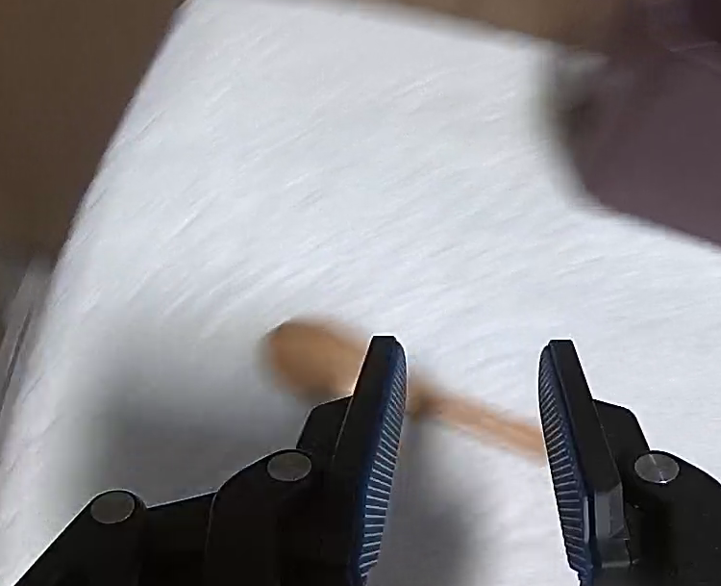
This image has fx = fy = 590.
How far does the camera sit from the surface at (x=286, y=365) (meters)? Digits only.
0.212
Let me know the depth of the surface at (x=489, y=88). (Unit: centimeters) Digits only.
30.4
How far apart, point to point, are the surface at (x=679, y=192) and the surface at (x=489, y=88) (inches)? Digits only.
4.8
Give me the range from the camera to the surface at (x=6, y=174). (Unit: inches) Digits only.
21.1
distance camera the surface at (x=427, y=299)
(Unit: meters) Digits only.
0.236
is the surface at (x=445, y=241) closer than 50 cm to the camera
Yep.
